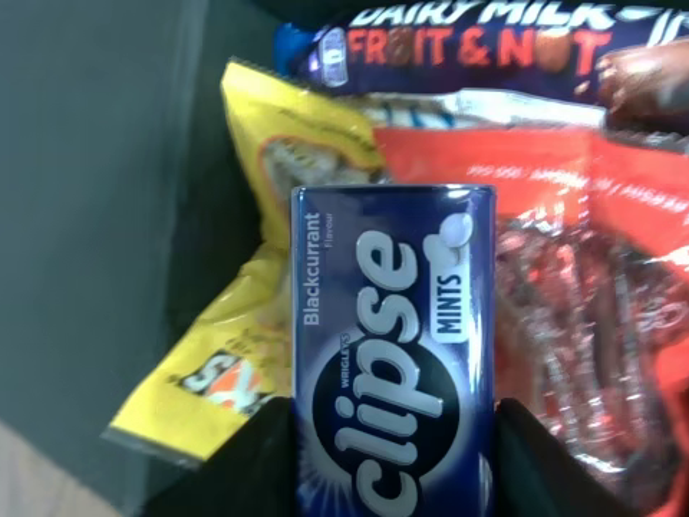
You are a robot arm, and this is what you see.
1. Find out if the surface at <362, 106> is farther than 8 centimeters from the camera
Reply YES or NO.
YES
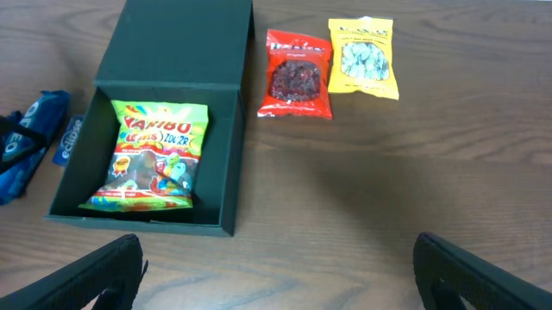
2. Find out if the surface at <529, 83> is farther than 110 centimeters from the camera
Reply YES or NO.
NO
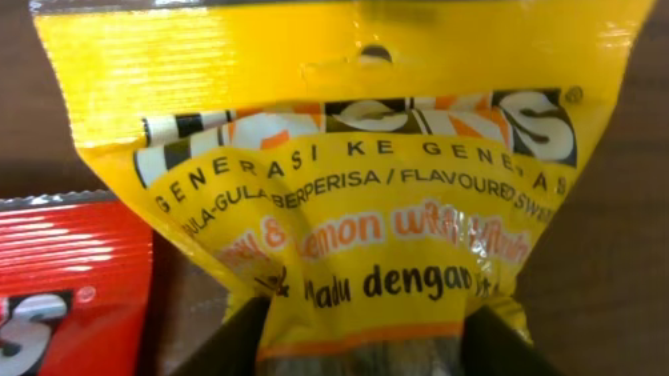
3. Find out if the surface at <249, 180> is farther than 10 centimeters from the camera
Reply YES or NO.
NO
